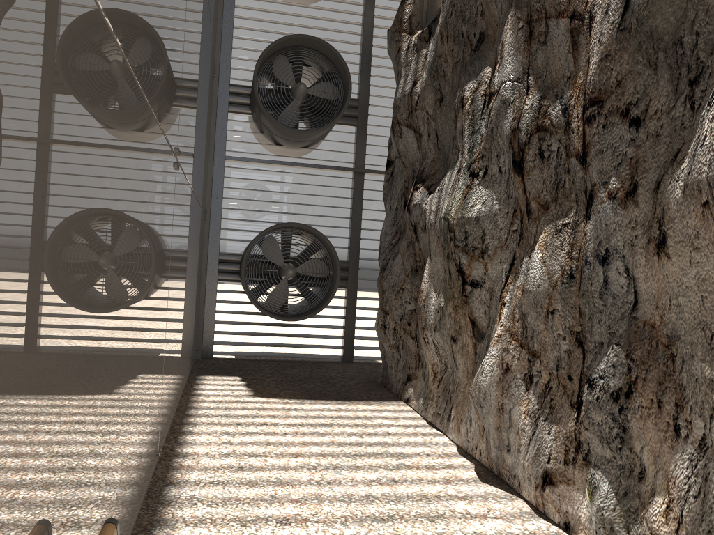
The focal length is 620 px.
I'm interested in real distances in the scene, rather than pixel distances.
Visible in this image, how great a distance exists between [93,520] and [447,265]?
4.57 metres

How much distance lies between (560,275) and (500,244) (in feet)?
3.82

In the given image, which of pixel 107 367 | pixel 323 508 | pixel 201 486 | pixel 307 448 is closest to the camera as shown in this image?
pixel 107 367

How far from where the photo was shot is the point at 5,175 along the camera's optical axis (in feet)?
4.19

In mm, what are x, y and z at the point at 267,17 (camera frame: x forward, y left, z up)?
(11328, 1641, 4579)

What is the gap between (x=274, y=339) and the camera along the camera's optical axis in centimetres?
1139

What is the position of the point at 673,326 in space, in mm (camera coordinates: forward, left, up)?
(3492, -1786, -333)

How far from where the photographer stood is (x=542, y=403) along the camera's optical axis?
4731 millimetres

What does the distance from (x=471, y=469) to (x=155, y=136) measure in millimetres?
3911

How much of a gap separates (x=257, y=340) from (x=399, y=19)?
600cm

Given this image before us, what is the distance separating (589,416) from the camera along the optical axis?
4116 millimetres

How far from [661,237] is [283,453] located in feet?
12.3

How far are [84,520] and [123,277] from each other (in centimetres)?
103

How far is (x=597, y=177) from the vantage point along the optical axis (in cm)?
411

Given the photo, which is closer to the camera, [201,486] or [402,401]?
[201,486]

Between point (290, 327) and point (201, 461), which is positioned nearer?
point (201, 461)

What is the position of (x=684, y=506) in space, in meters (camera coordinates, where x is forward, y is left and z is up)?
(3.20, -1.69, -1.24)

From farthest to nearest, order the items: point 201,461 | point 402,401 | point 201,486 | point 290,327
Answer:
1. point 290,327
2. point 402,401
3. point 201,461
4. point 201,486

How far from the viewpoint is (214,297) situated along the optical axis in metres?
11.0

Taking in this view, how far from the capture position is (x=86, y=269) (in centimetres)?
206

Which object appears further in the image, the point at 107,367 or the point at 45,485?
the point at 107,367

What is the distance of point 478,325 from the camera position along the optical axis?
6.03 m

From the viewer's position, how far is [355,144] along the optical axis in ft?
37.9
